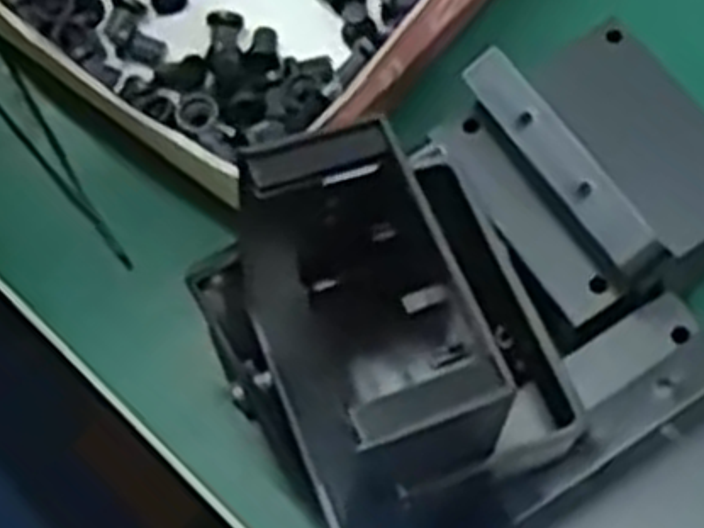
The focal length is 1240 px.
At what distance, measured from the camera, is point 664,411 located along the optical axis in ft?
1.11

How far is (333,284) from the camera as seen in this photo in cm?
38.2

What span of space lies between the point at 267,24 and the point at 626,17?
18.4cm

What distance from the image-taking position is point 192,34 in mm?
475

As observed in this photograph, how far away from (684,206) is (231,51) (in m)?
0.18

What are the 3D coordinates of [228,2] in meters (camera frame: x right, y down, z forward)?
(-0.048, -0.102, 0.482)

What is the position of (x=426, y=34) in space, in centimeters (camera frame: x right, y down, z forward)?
(2.7, -8.2, 43.6)

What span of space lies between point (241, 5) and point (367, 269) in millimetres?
150

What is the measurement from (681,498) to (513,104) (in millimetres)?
127

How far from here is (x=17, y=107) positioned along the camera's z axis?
0.47 meters

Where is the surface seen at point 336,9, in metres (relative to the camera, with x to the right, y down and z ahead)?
(-0.005, -0.097, 0.469)

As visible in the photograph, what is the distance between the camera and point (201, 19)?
1.565ft

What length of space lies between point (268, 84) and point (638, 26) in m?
0.20

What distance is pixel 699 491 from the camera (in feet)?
1.16

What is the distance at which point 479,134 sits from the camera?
1.328 ft

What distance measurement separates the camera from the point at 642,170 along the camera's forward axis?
1.382 ft

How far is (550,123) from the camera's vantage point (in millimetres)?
378
